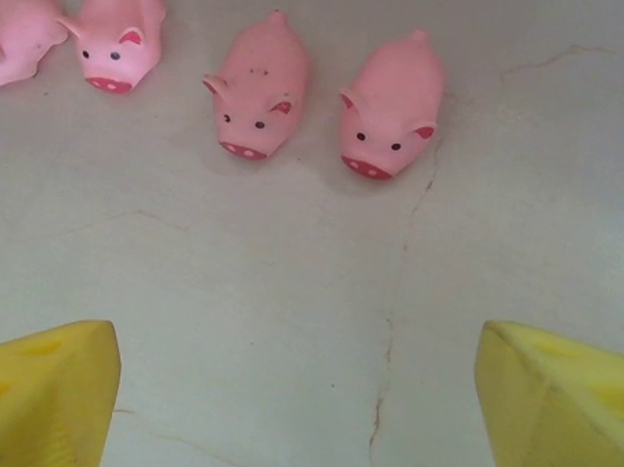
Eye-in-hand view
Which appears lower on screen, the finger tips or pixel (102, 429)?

Pixel (102, 429).

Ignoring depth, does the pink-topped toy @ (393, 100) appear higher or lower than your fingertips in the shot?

Higher.

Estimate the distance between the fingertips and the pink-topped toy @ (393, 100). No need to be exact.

Around 0.10 m.

